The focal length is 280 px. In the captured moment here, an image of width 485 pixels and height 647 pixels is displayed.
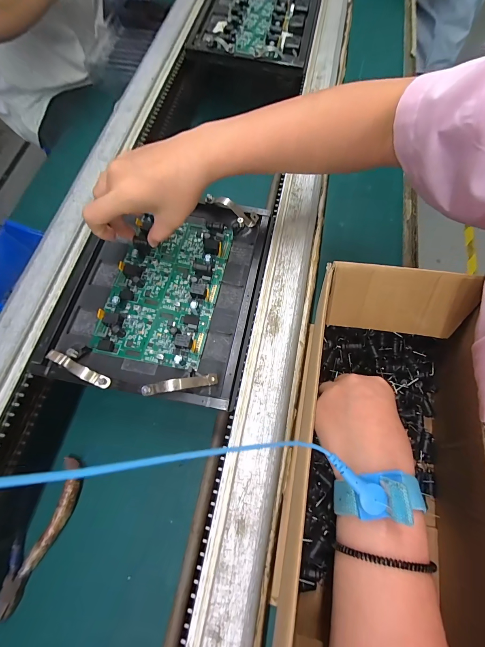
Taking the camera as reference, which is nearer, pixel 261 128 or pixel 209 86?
pixel 261 128

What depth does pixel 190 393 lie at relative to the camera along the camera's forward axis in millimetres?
284

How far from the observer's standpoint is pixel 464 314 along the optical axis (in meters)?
0.24

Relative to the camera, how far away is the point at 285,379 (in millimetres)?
284

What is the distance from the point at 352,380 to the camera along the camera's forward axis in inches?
9.28

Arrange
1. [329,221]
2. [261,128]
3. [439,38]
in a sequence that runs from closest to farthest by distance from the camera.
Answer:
[261,128] < [329,221] < [439,38]

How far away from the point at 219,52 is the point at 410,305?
1.711 feet

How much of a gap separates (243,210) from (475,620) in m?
0.44

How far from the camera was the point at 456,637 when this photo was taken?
7.52 inches

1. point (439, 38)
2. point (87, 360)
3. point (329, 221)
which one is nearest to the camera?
point (87, 360)

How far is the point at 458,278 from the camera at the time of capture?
0.23 metres

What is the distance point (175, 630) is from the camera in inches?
10.67

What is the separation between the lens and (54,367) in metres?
0.30

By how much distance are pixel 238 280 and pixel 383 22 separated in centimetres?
82.7

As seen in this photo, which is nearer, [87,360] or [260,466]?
[260,466]

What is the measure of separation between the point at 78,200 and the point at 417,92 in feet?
1.25

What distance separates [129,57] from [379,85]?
0.60 meters

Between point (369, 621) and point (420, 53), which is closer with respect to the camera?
point (369, 621)

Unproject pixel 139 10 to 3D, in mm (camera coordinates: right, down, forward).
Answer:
(-224, -690, 681)

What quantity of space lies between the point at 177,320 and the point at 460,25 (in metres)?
1.16

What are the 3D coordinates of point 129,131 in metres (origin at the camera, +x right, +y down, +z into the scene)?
(-0.154, -0.263, 0.418)

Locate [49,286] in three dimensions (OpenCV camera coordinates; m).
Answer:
(-0.208, -0.040, 0.330)

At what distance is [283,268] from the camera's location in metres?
0.33
